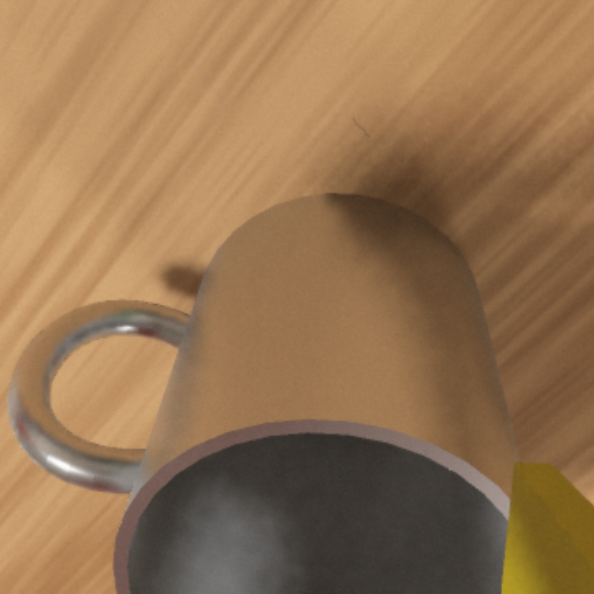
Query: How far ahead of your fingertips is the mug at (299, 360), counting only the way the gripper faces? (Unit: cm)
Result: It's 4.7 centimetres.
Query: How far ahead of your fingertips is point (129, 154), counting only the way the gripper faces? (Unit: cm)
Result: It's 13.5 centimetres.
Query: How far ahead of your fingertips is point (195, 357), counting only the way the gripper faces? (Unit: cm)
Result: It's 7.2 centimetres.
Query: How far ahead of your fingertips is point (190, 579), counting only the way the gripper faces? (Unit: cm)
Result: It's 7.1 centimetres.
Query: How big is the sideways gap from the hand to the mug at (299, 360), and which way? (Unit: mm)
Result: Should be 26 millimetres right.
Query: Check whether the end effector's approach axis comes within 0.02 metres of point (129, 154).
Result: No.
